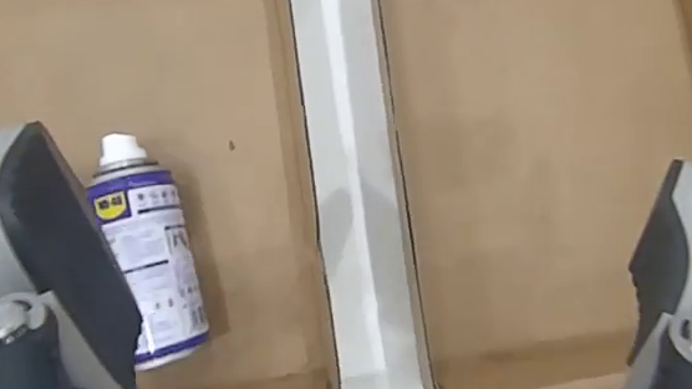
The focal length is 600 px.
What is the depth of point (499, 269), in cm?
33.9
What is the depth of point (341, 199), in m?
0.34
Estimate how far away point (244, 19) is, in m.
0.35
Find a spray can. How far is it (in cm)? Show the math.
Location: (133, 194)
Endpoints: (115, 134), (178, 358)
Apparent size = √((178 − 115)² + (358 − 134)²) = 233 px
Real size ≈ 11.3 cm
Distance from the camera = focal length × real size ÷ apparent size = 600 × 11.3 ÷ 233 = 29.1 cm
